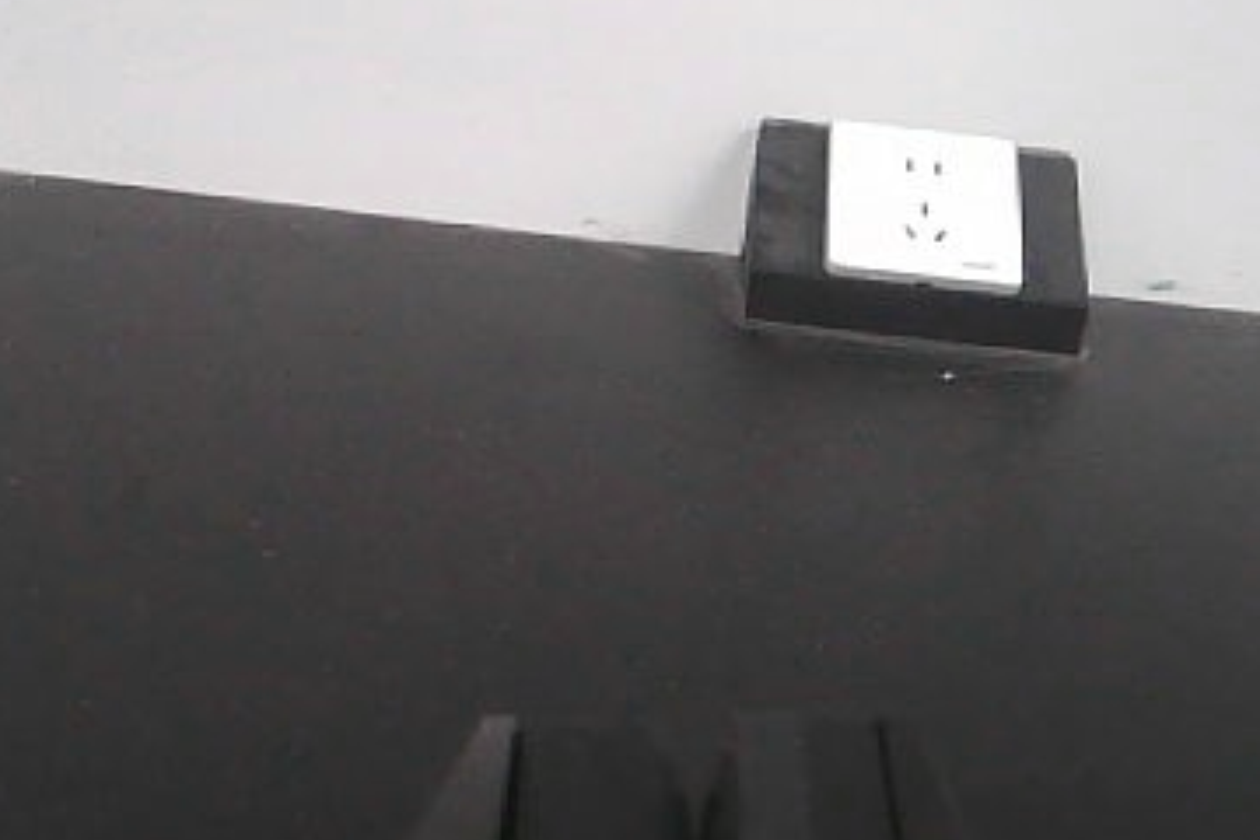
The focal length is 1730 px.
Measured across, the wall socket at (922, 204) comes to 8.6 centimetres.
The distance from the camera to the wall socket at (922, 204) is 75.4 centimetres.
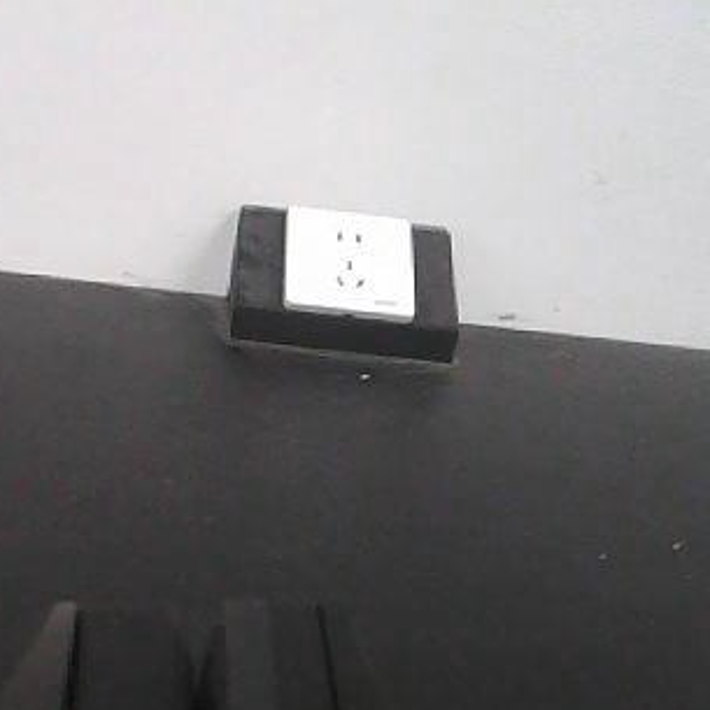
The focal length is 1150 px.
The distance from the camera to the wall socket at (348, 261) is 75.4 centimetres.
